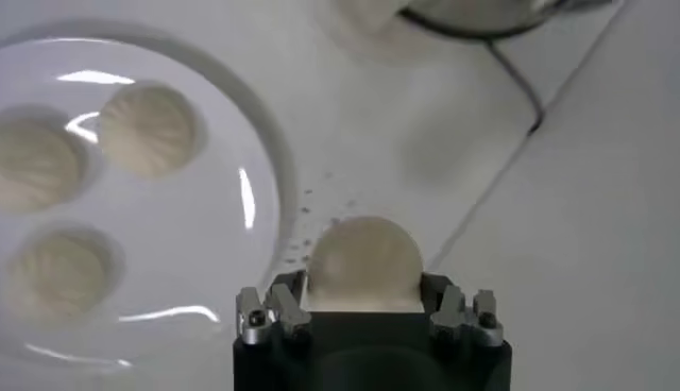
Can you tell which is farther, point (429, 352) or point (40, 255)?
point (40, 255)

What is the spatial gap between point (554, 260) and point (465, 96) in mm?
312

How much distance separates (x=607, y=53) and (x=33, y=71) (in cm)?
69.0

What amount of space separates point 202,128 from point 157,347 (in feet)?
0.815

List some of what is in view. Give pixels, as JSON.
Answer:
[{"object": "baozi", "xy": [364, 264]}]

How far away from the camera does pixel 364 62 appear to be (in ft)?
1.316

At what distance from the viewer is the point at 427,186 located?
0.458 metres

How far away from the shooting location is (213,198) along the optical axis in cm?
37.2

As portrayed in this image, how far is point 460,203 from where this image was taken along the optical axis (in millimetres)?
478

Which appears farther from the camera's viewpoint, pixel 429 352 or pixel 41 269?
pixel 41 269

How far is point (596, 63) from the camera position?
500mm

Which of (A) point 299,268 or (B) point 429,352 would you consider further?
(A) point 299,268

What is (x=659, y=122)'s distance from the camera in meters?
0.565

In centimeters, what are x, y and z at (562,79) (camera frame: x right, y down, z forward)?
(30.8, -16.6, 48.6)

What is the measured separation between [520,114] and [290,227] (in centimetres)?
34.9

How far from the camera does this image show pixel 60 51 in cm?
29.6

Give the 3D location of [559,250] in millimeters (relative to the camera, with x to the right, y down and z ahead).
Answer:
(345, 85, 553)

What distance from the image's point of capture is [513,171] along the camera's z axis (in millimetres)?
495
